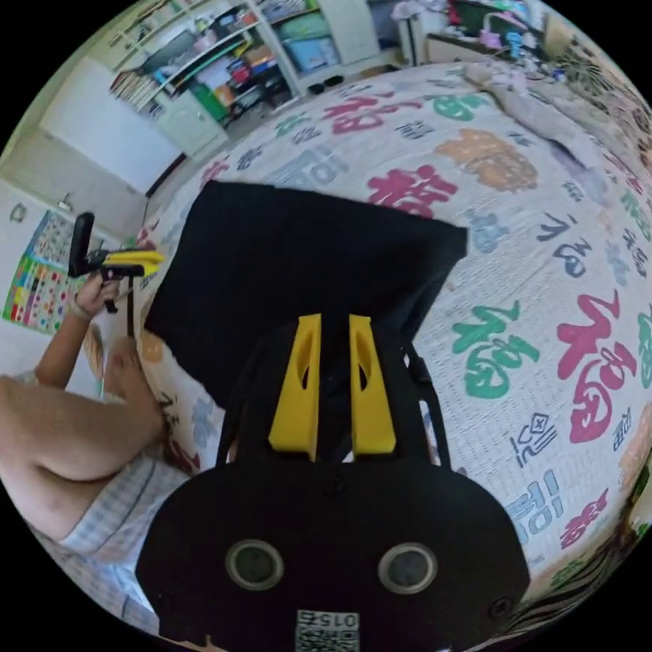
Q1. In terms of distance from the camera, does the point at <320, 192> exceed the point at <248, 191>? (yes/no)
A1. No

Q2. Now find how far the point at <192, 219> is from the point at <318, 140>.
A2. 41.0 centimetres or so.

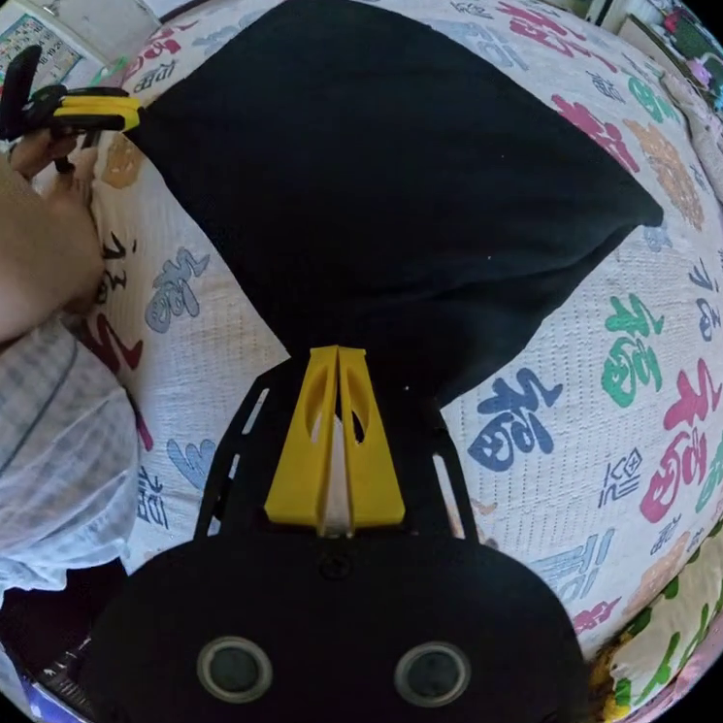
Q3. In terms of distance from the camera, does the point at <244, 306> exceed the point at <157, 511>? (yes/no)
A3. No

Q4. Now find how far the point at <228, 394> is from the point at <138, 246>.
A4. 19.6 centimetres or so.

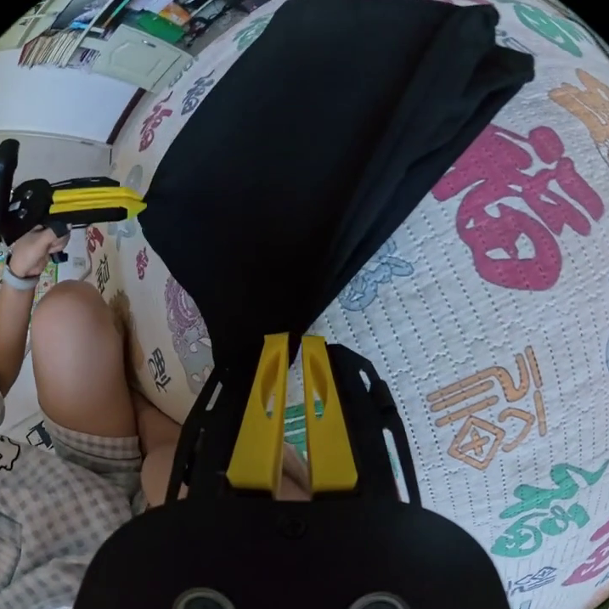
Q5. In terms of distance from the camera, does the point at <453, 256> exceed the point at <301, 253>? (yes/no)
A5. No

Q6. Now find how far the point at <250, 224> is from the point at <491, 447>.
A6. 30.0 centimetres or so.

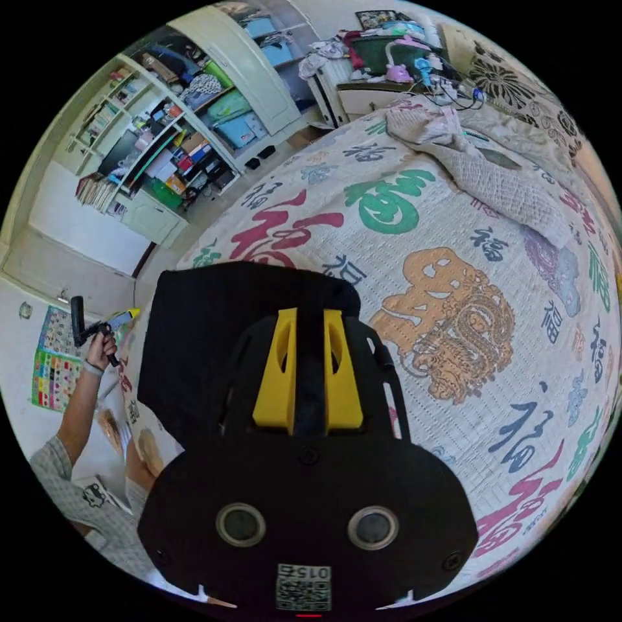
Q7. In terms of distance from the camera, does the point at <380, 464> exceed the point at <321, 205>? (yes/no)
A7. No

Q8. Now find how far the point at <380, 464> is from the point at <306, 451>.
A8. 2.3 centimetres or so.

